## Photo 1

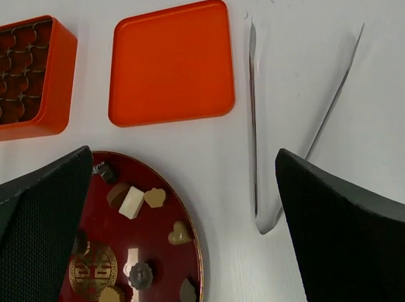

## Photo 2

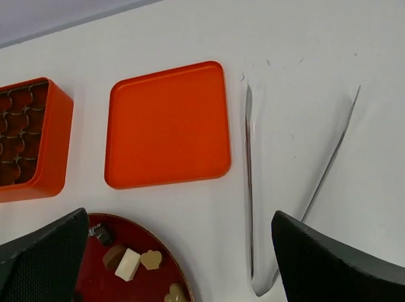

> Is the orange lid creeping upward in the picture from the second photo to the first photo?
yes
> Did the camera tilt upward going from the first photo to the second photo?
yes
